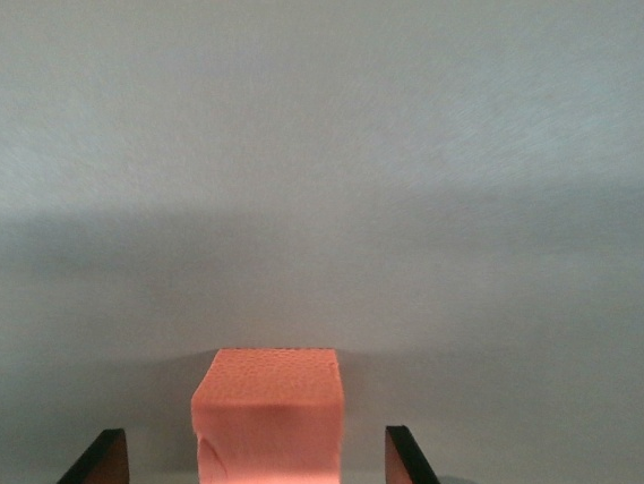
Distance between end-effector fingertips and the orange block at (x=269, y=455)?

10 mm

